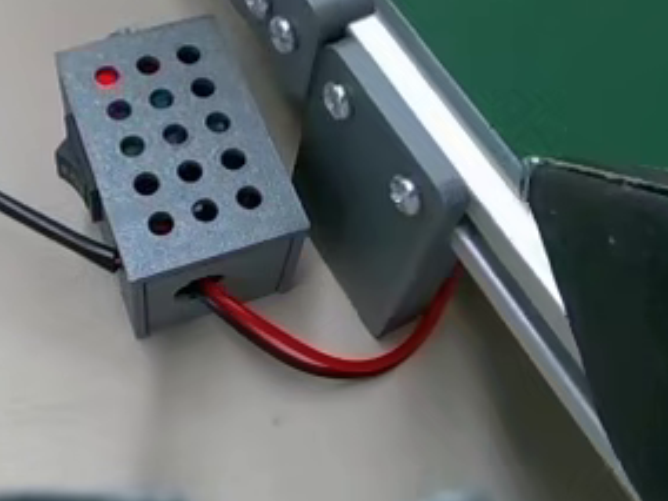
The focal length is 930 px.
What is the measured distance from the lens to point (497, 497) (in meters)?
0.211

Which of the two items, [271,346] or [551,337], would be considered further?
[271,346]

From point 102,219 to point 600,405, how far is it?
0.140 meters

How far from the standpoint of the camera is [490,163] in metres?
0.168

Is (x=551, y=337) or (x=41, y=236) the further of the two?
(x=41, y=236)

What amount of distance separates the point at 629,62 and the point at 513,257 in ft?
0.155

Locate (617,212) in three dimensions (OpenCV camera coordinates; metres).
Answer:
(0.025, -0.004, 0.090)

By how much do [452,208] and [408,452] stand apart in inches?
2.59

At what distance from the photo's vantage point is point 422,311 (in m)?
0.219

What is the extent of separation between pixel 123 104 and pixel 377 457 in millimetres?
94

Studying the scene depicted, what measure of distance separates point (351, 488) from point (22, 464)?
0.226ft

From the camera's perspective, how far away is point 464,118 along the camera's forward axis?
0.560 ft

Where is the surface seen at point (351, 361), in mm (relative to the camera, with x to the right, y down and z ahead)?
(3, 24, 213)

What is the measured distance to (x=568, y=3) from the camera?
18.5 centimetres

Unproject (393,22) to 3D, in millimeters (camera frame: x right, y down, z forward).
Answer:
(11, -44, 177)

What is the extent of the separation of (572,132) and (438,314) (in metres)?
0.064

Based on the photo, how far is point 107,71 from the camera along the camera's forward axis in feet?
0.675

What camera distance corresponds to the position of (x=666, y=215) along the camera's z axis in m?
0.082

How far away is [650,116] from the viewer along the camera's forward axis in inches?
6.90

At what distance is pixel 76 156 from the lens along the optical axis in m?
0.204
